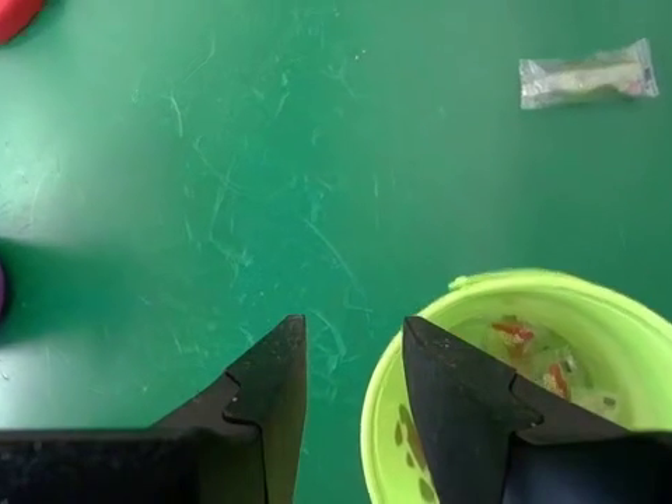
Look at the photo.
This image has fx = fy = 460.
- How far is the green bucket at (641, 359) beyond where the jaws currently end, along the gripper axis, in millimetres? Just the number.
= 81
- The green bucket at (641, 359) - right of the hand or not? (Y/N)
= Y
